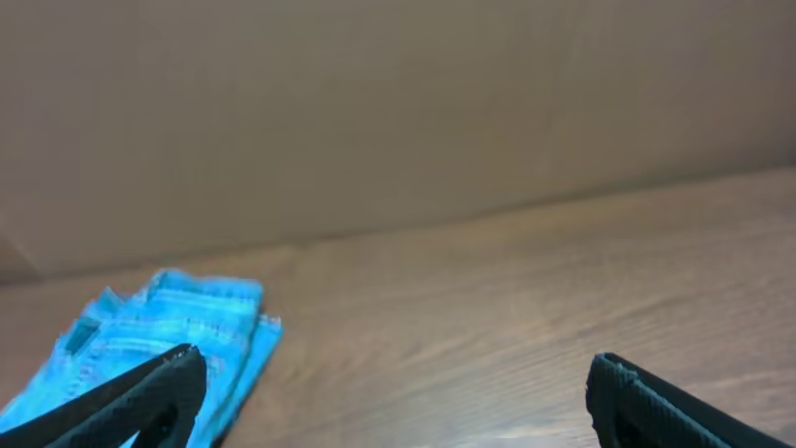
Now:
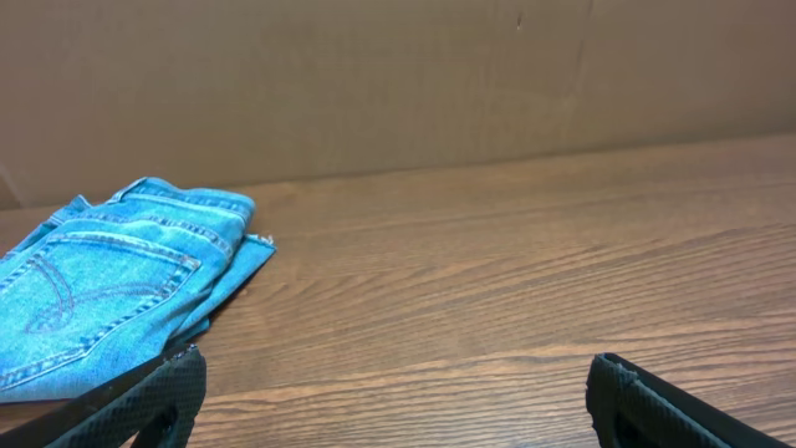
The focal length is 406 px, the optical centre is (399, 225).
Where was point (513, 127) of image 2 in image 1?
[488, 188]
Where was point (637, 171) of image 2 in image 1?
[598, 227]
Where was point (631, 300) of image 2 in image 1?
[580, 378]
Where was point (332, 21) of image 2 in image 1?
[323, 115]
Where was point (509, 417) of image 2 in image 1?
out of view
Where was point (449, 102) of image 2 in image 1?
[431, 172]
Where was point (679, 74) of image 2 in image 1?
[636, 135]
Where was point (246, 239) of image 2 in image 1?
[259, 326]
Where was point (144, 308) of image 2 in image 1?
hidden
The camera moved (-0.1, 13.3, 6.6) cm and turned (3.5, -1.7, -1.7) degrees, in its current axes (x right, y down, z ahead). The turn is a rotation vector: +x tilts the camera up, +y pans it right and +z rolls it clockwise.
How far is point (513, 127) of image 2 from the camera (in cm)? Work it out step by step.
Match in image 1: (488, 188)
Lens distortion: small
Corrected for the turn = (488, 188) rotated by (-3.5, 1.7, 1.7) degrees = (501, 216)
Shift in y = 216 - 127 = 89 px
Pixels from centre = 216 - 225 = -9 px
Depth = (focal length * move down - pixels from centre * move ahead) / shift = (406 * 13.3 - (-9) * 6.6) / 89 = (5399.8 - (-59.4)) / 89 = 5459.2 / 89 = 61.3 cm
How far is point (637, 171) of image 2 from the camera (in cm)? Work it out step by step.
Match in image 1: (598, 227)
Lens distortion: small
Corrected for the turn = (598, 227) rotated by (-3.5, 1.7, 1.7) degrees = (613, 258)
Shift in y = 258 - 171 = 87 px
Pixels from centre = 258 - 225 = 33 px
Depth = (focal length * move down - pixels from centre * move ahead) / shift = (406 * 13.3 - 33 * 6.6) / 87 = (5399.8 - 217.8) / 87 = 5182 / 87 = 59.6 cm
